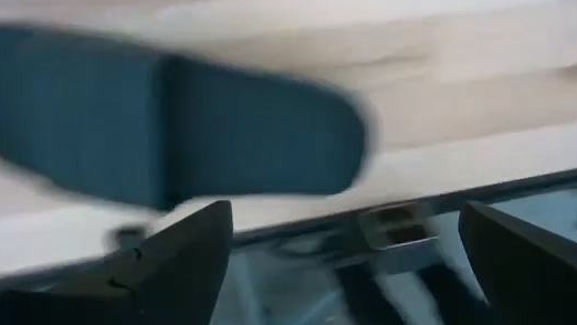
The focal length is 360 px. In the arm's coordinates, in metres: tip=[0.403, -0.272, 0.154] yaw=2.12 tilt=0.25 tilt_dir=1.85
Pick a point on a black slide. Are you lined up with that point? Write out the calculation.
Black slide: at (153, 127)
Going straight down, the gripper lands at: (287, 109)
Offset right in the picture ≈ -0.073 m
Offset up in the picture ≈ 0.004 m
Picture right, in the arm's axes = (cos(yaw), sin(yaw)) = (cos(2.12), sin(2.12)) = (-0.522, 0.853)
Picture up, in the arm's axes = (-sin(yaw), cos(yaw)) = (-0.853, -0.522)
Move = offset right × picture right + offset up × picture up = -0.073 × (-0.522, 0.853) + 0.004 × (-0.853, -0.522) = (0.035, -0.064) m
New position = tip + move = (0.403, -0.272) + (0.035, -0.064) = (0.438, -0.336) m
Length of the move = √(0.035² + (-0.064)²) = 0.073 m
Lined up (within 0.02 m)? 0.073 ≥ 0.02, so no
